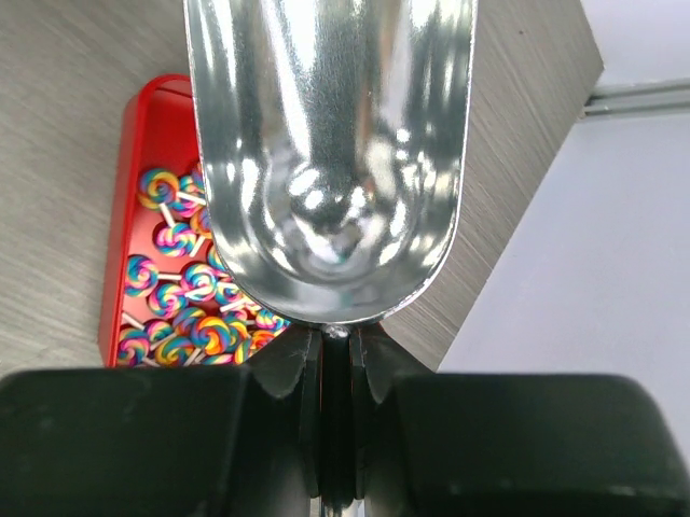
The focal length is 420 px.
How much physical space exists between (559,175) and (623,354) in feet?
0.783

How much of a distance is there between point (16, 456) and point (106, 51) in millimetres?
279

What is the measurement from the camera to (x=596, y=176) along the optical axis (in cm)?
52.3

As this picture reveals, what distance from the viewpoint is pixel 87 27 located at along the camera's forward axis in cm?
23.7

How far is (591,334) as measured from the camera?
0.425 metres

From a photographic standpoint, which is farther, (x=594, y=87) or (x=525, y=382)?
(x=594, y=87)

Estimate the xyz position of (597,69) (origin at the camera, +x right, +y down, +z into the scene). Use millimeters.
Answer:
(321, -241, 534)

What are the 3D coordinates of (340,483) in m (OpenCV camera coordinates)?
(-0.001, 0.049, 0.091)

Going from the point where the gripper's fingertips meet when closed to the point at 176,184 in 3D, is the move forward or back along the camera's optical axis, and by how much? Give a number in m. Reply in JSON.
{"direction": "forward", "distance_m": 0.116}

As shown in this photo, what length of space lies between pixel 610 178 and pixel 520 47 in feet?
0.644

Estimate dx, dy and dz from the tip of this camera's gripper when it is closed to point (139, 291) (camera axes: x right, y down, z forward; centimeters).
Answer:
(-13.0, 0.3, 12.0)

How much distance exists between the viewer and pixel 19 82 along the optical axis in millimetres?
225

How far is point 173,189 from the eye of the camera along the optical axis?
265 mm

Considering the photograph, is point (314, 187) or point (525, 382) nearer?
point (525, 382)

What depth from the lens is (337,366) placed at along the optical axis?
0.326 feet

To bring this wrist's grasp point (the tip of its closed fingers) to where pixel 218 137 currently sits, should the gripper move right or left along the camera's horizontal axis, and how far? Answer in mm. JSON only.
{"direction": "left", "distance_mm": 30}

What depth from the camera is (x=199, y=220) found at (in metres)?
0.275

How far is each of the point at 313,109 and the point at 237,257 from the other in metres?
0.043

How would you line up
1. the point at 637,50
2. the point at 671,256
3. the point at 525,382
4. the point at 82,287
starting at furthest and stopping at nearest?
the point at 637,50 → the point at 671,256 → the point at 82,287 → the point at 525,382

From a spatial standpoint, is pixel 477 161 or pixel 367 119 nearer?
pixel 367 119

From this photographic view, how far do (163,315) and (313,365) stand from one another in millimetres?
226

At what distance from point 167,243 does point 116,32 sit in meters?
0.128

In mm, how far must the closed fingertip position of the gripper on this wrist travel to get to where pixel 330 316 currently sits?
43

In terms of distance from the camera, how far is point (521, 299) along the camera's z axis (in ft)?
1.631

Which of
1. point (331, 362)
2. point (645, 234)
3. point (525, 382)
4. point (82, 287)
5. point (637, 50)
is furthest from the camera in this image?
point (637, 50)

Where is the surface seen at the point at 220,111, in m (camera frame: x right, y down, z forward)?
(-0.032, -0.037, 0.106)

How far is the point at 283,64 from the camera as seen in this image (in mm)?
103
